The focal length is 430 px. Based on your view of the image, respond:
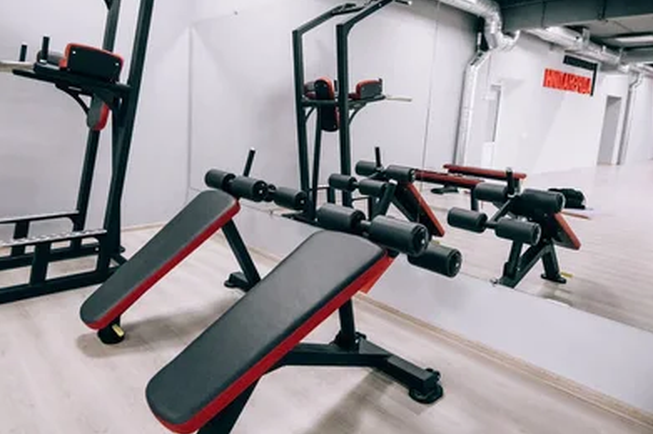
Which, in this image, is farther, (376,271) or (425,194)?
(425,194)

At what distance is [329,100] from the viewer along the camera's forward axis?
3.23m

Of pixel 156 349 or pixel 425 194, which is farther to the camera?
pixel 425 194

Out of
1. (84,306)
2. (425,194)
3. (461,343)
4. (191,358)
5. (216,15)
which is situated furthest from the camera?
(216,15)

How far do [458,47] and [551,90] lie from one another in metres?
0.69

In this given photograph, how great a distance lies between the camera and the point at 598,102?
316cm

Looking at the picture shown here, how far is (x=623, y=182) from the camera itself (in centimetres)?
383

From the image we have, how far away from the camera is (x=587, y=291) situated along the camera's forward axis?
8.71 feet

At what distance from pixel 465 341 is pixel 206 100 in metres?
3.03

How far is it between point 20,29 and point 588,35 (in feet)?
12.7

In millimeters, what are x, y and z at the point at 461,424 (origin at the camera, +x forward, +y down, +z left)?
(1904, 815, -512)

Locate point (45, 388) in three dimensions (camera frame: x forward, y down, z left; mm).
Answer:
(1748, 730, 1202)

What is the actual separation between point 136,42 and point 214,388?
7.08 feet

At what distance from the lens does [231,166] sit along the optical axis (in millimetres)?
3960

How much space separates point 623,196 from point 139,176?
13.7 ft

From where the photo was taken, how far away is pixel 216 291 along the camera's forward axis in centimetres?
292

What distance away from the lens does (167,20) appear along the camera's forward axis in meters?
3.89

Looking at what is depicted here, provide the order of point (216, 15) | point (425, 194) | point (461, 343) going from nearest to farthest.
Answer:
point (461, 343) → point (425, 194) → point (216, 15)

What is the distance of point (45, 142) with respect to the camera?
3268 mm

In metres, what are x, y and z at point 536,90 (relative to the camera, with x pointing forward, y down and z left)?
(2.97, -0.83, -1.32)

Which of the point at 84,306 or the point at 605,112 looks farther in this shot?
the point at 605,112

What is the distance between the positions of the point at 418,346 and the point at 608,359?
2.63 feet

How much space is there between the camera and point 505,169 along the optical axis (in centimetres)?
301
